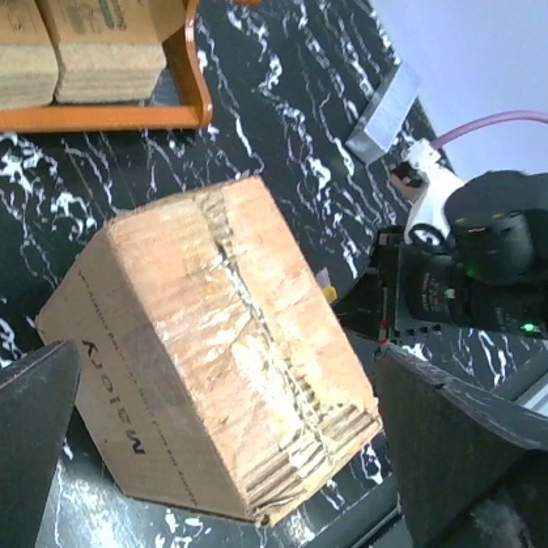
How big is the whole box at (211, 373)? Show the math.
Physical span ~ 16.4 cm
Endpoints: (126, 213), (286, 513)
Apparent span = sqrt((286 - 126)**2 + (513 - 213)**2) = 340 px
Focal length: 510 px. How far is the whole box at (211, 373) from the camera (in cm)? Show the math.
Distance = focal length * physical span / apparent span = 510 * 16.4 / 340 = 24.6 cm
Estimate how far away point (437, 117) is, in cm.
78.5
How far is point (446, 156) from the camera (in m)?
0.768
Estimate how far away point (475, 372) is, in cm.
66.4
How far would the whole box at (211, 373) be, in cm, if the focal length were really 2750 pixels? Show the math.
Distance = focal length * physical span / apparent span = 2750 * 16.4 / 340 = 132.6 cm
